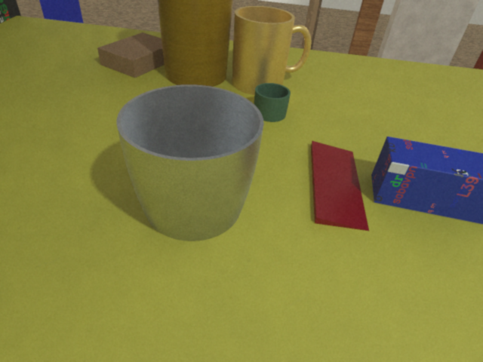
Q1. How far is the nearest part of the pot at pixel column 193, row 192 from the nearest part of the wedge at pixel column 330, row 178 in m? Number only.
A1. 0.069

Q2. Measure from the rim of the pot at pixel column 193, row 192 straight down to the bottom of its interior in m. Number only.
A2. 0.096

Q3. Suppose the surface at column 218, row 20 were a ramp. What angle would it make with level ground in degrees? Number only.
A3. 88

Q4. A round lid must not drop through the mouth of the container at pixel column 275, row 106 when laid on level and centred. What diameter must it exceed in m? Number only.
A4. 0.042

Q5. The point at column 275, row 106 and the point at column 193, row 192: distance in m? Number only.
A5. 0.242

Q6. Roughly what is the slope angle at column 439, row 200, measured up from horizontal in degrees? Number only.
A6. 90

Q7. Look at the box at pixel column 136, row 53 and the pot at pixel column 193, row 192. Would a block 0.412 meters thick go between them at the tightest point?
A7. no

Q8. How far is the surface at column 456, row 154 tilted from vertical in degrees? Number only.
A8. 90

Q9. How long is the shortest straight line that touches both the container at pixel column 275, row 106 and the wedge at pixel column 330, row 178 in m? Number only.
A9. 0.065

